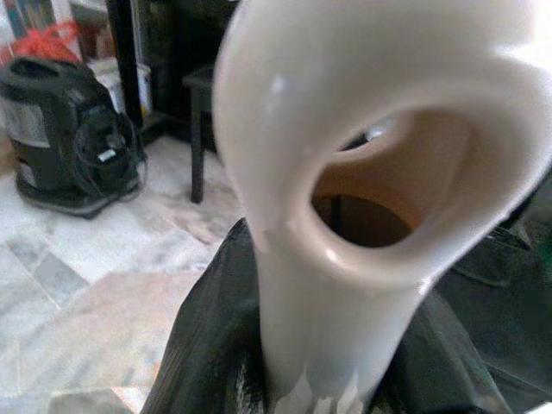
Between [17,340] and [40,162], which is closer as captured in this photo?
[17,340]

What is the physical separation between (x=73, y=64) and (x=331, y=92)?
1.15 meters

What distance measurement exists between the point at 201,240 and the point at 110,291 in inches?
11.39

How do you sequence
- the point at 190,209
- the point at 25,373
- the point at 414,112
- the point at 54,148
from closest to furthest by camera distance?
the point at 414,112
the point at 25,373
the point at 54,148
the point at 190,209

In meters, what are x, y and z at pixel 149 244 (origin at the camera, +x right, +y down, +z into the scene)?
(-0.383, 0.124, 1.020)

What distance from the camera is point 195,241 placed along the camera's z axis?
106.1 cm

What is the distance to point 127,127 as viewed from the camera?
3.317 ft

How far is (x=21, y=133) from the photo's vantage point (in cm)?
91.8

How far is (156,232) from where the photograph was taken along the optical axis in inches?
41.75

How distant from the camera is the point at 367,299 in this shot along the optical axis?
0.182ft

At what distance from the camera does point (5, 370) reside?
2.372 ft

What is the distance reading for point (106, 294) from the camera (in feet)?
2.88

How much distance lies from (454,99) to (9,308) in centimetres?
104.6

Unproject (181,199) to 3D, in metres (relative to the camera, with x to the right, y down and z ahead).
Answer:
(-0.336, -0.010, 1.193)

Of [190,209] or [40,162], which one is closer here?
[40,162]

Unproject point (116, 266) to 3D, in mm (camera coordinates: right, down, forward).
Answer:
(-447, 174, 944)

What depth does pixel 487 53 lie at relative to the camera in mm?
46

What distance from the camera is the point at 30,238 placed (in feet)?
3.15

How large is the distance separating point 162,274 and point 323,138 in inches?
38.49

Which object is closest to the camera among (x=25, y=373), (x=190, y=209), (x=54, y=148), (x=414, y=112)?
(x=414, y=112)

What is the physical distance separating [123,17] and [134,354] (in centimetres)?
94.7

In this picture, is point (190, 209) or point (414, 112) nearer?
point (414, 112)

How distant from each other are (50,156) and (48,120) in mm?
102
